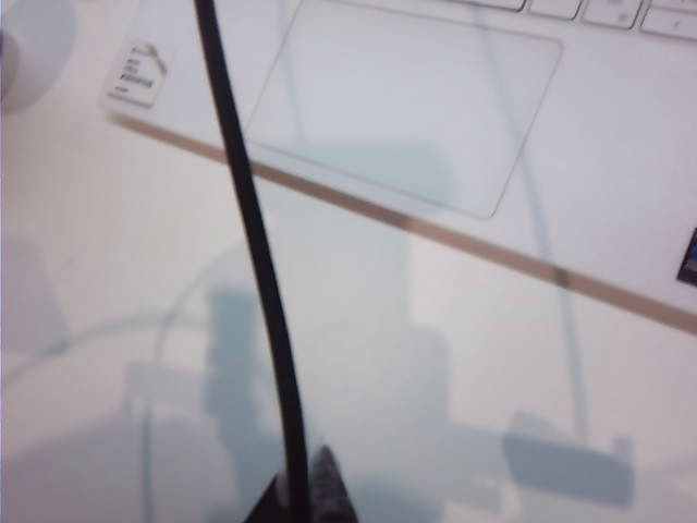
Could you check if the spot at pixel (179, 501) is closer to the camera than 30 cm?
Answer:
yes
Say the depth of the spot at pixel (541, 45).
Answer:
17.8 cm
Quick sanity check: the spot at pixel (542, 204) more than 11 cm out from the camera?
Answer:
yes
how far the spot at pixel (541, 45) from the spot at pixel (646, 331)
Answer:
10.5 cm
